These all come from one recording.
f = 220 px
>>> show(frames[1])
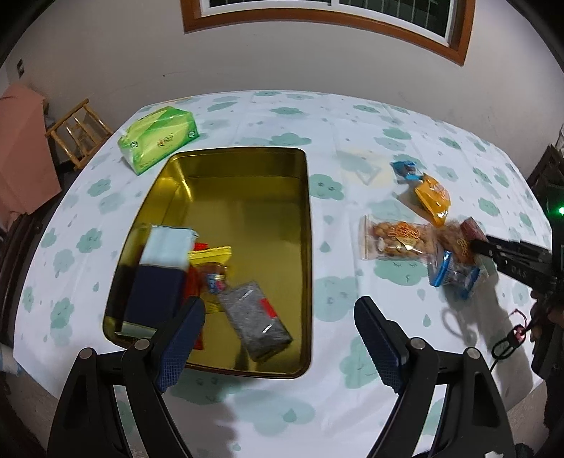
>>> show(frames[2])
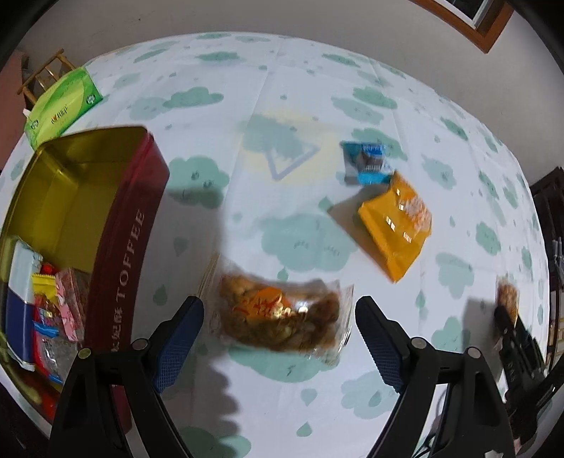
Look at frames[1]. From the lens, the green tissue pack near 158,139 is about 30 cm away.
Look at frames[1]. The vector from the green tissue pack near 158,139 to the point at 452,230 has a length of 46 cm.
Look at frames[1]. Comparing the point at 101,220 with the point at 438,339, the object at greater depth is the point at 101,220.
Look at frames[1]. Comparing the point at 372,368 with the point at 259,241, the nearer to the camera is the point at 372,368.
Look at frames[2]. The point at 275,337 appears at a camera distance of 11 cm.
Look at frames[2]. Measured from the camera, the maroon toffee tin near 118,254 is 10 cm away.
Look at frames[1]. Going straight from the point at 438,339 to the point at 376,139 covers 35 cm.
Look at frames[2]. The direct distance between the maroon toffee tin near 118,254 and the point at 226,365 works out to 10 cm.
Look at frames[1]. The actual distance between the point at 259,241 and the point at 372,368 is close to 17 cm.
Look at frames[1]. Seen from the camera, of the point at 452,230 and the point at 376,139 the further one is the point at 376,139.
